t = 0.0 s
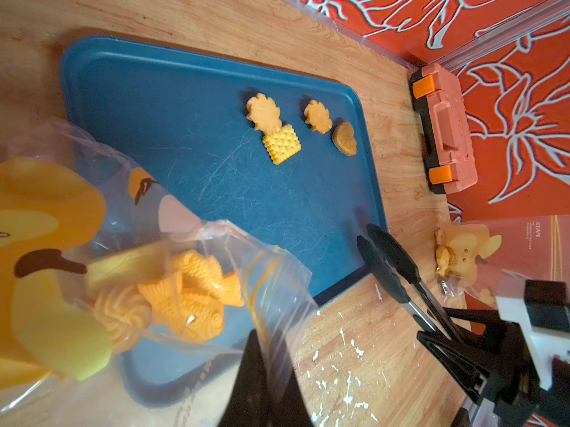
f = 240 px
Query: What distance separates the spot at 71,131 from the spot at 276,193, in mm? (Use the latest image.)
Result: The distance is about 183 mm.
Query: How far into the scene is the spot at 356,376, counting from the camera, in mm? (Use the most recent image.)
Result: Looks like 336 mm.
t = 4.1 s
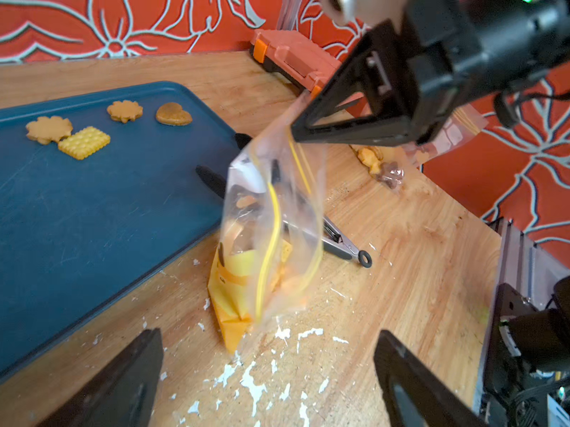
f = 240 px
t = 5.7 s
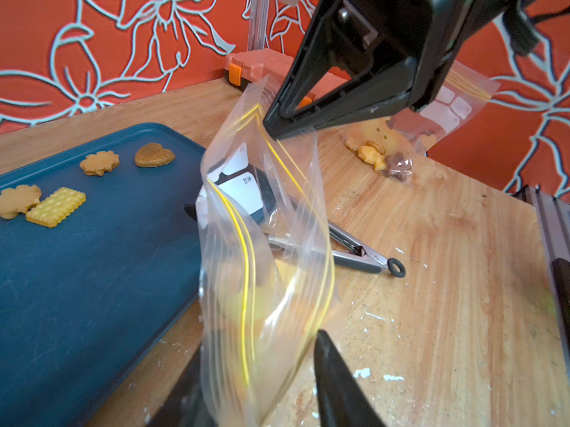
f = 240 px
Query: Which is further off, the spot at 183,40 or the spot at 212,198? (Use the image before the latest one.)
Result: the spot at 183,40
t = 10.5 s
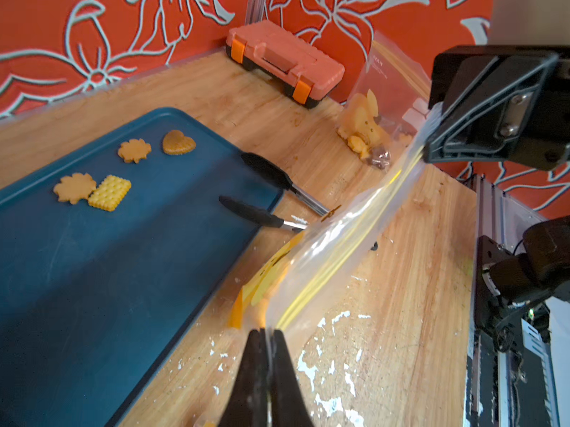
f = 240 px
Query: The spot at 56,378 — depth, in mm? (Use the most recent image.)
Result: About 205 mm from the camera.
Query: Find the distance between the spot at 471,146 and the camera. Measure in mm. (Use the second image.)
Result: 560 mm from the camera.
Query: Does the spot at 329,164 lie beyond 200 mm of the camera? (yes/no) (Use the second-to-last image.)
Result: Yes.
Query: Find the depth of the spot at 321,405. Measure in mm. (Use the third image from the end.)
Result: Roughly 232 mm from the viewpoint.
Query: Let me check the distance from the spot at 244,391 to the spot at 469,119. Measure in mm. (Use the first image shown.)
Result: Close to 819 mm.
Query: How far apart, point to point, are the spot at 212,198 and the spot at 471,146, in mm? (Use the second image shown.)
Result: About 582 mm.
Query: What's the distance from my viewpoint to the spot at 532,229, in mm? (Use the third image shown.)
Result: The spot at 532,229 sits about 415 mm away.
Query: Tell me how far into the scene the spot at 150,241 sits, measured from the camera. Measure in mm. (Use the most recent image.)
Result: Approximately 293 mm.
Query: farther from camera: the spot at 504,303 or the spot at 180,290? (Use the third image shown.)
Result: My answer is the spot at 504,303.
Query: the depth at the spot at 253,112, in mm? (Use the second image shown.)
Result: Somewhere near 463 mm.
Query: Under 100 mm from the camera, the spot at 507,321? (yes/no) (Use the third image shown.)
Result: No.
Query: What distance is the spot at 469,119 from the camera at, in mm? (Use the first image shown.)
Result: Roughly 657 mm.
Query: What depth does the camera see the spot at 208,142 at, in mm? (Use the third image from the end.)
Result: Approximately 366 mm.
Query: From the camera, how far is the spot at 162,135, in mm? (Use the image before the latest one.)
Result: I'd say 382 mm.
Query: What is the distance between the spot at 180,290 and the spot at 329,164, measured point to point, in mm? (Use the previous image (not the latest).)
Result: About 308 mm.
